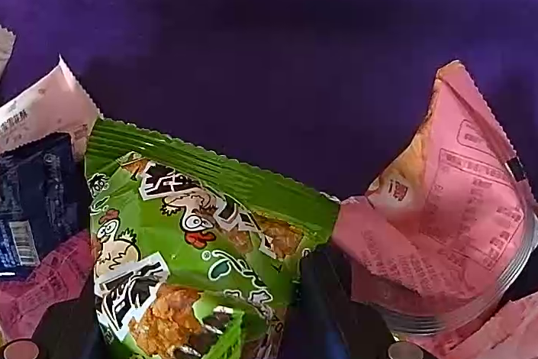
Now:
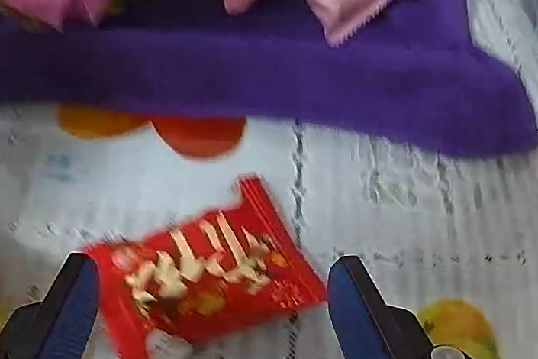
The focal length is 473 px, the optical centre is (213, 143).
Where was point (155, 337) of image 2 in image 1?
out of view
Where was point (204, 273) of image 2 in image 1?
out of view
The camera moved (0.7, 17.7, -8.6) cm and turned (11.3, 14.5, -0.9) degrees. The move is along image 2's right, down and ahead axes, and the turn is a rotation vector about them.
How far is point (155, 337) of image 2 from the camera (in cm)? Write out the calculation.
Same point in image 1: out of view, so can't triangulate
Depth by eye: about 13.6 cm
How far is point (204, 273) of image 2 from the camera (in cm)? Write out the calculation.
Same point in image 1: out of view, so can't triangulate
Depth by eye: about 14.3 cm
